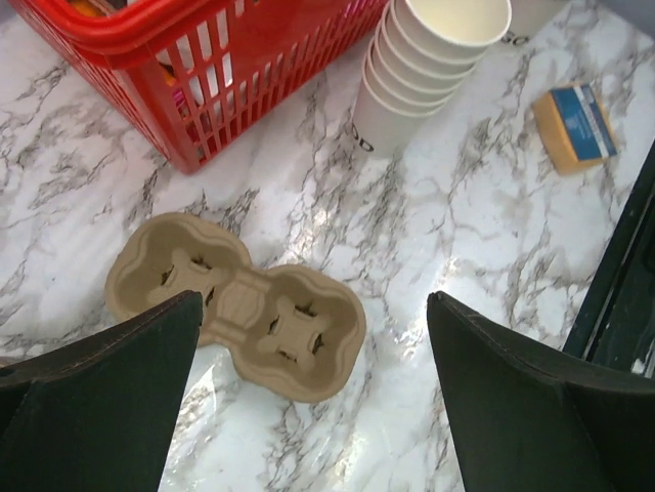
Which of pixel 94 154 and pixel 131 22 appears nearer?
pixel 131 22

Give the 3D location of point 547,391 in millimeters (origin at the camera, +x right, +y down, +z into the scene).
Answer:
(37, 24, 69)

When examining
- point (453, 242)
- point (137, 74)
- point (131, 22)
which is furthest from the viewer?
point (453, 242)

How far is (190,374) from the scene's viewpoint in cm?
37.5

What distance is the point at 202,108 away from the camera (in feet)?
1.041

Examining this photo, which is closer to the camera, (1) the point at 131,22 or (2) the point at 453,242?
(1) the point at 131,22

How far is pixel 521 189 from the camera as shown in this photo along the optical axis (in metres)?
0.489

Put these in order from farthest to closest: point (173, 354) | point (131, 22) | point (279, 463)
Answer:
point (279, 463)
point (131, 22)
point (173, 354)

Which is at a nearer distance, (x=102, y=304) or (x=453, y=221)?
(x=102, y=304)

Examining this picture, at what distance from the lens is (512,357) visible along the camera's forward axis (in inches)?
3.35

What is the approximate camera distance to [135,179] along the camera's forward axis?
41.2 cm

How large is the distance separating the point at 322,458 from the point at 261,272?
0.187 metres

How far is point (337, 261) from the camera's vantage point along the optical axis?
0.427 metres

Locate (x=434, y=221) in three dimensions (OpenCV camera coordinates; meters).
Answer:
(0.119, -0.033, 0.458)

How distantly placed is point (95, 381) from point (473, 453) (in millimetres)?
92

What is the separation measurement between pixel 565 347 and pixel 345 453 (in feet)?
0.892

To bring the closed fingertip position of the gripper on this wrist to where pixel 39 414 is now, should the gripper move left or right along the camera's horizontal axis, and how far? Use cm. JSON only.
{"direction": "left", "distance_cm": 4.3}

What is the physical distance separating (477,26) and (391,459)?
1.304 feet

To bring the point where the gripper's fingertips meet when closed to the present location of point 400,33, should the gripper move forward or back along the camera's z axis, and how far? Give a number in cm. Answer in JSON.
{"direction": "forward", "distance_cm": 14.3}

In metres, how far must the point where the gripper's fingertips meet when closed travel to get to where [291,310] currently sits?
0.238

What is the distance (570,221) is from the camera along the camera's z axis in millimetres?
490

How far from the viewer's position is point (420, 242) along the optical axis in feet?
1.473

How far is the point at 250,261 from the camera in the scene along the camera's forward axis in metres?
0.346

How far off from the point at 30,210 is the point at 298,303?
27.8 cm

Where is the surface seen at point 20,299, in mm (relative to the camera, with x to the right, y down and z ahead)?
(-286, 45, 366)

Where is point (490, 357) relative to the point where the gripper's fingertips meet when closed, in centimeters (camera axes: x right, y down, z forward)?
(4.3, 0.6, -5.7)

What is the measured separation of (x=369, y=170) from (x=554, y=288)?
254 mm
